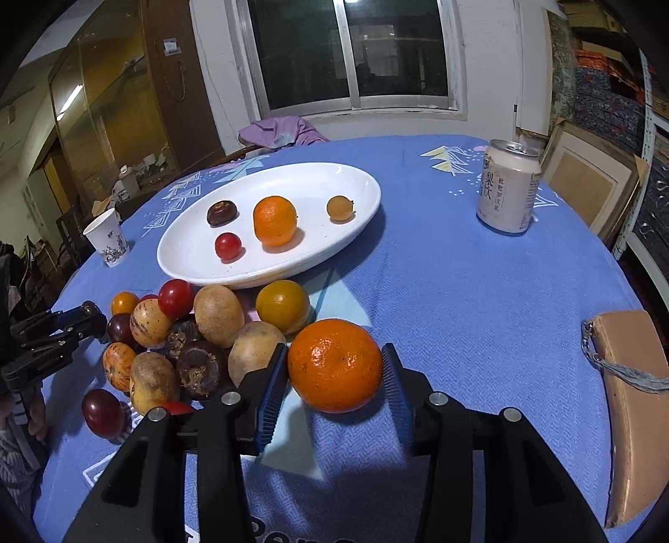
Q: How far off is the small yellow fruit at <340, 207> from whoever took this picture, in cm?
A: approximately 24.6 centimeters
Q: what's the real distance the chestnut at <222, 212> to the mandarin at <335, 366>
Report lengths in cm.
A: approximately 26.6 centimeters
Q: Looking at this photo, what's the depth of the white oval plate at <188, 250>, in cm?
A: approximately 26.3 centimeters
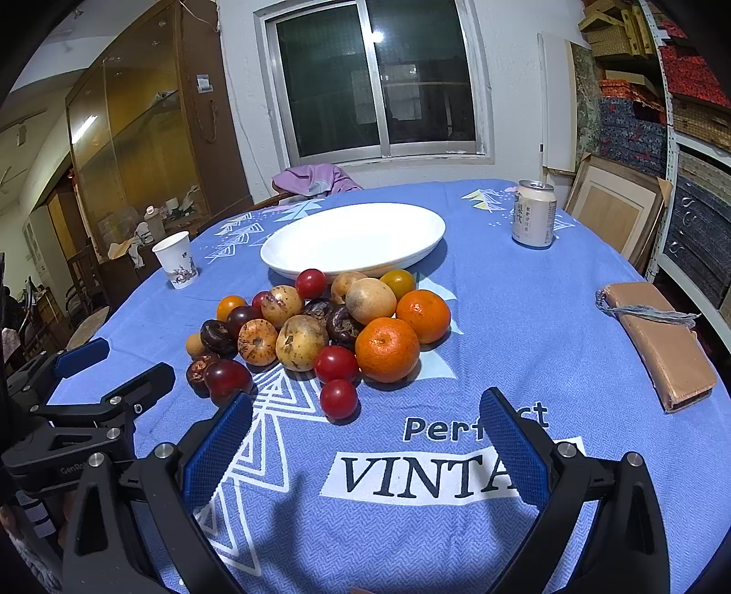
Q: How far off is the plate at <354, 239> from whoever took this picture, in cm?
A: approximately 42.1 centimeters
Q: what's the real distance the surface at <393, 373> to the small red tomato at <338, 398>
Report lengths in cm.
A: approximately 4.1 centimeters
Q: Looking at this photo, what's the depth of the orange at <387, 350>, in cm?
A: approximately 18.7 centimeters
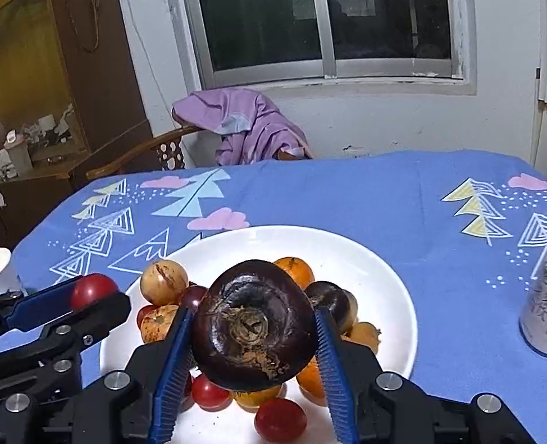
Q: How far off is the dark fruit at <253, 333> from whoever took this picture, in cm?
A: approximately 10.8 centimeters
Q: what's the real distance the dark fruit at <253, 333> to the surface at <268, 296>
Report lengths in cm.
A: approximately 1.4 centimeters
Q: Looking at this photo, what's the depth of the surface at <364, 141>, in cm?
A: approximately 131.2 centimeters
